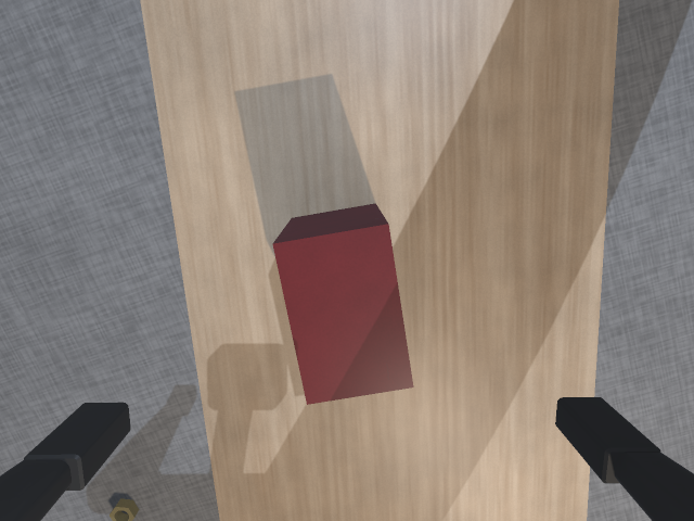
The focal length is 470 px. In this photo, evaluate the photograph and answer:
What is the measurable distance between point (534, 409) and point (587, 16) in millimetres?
205

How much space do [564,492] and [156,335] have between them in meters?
0.255

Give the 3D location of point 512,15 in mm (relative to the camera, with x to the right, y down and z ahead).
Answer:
(78, -115, 219)

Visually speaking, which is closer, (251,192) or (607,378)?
(251,192)

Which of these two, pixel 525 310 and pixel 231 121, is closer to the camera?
pixel 231 121

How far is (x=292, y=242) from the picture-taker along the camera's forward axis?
173 millimetres

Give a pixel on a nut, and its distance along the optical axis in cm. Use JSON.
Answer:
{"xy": [126, 507], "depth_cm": 27.2}

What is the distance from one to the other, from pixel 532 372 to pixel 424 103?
0.518ft

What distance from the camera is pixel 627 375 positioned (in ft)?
0.862

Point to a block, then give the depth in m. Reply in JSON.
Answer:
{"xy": [344, 304], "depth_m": 0.179}

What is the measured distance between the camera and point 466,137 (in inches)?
9.10

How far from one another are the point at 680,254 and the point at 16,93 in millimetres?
345

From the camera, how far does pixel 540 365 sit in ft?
0.853

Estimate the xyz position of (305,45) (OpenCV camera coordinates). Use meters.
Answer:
(-0.020, -0.102, 0.221)

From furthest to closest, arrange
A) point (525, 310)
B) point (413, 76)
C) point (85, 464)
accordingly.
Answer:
point (525, 310)
point (413, 76)
point (85, 464)

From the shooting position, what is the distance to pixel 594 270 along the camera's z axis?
248 millimetres

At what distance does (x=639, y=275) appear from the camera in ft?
0.818

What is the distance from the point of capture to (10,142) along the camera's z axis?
0.755 feet

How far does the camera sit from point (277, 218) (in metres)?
0.240
